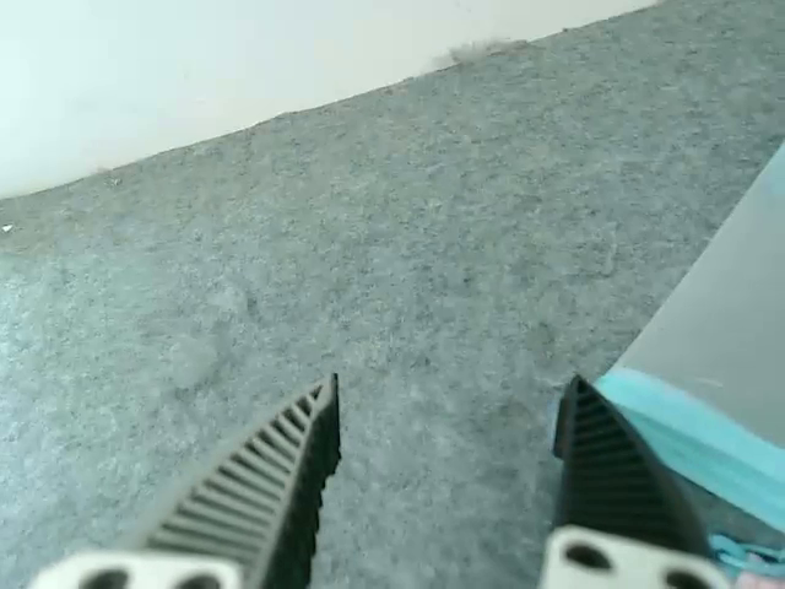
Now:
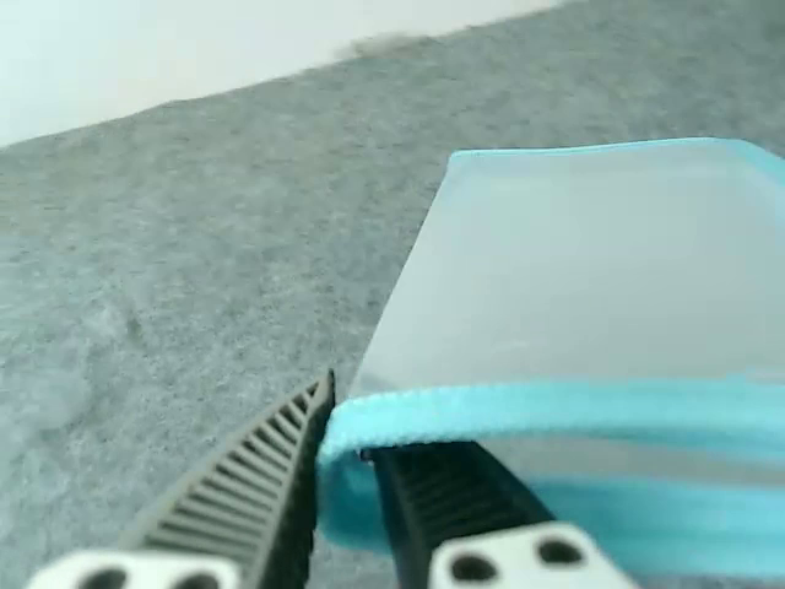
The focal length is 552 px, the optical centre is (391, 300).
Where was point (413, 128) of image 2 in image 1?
[508, 123]
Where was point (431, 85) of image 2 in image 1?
[525, 84]
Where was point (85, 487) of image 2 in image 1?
[210, 438]
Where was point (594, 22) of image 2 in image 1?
[690, 17]
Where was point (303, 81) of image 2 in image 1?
[403, 89]
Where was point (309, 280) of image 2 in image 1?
[408, 261]
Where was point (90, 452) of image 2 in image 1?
[213, 408]
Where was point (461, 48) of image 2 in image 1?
[555, 49]
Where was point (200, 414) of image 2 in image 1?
[310, 376]
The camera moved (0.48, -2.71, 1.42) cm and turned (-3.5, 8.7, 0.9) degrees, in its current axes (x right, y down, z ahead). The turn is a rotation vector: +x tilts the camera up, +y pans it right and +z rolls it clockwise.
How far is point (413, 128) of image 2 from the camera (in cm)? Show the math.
In image 1: (508, 123)
Lens distortion: small
With the camera's turn undone = (508, 123) rotated by (3.5, -8.7, -0.9) degrees = (421, 88)
Disparity in y = 88 - 128 = -40 px
Pixels from centre = 88 - 300 = -212 px
Depth = (focal length * move down - pixels from centre * move ahead) / disparity = (552 * (-2.71) - (-212) * 1.42) / (-40) = (-1495.92 - (-301.04)) / (-40) = -1194.88 / (-40) = 29.9 cm
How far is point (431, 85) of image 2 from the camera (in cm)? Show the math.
In image 1: (525, 84)
Lens distortion: small
With the camera's turn undone = (525, 84) rotated by (3.5, -8.7, -0.9) degrees = (437, 49)
Disparity in y = 49 - 85 = -36 px
Pixels from centre = 49 - 300 = -251 px
Depth = (focal length * move down - pixels from centre * move ahead) / disparity = (552 * (-2.71) - (-251) * 1.42) / (-36) = (-1495.92 - (-356.42)) / (-36) = -1139.5 / (-36) = 31.7 cm
